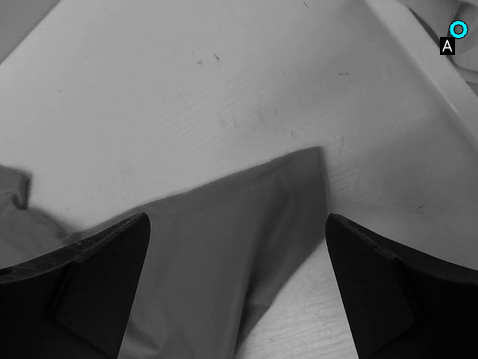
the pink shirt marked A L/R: Right
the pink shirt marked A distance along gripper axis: 4.0 centimeters
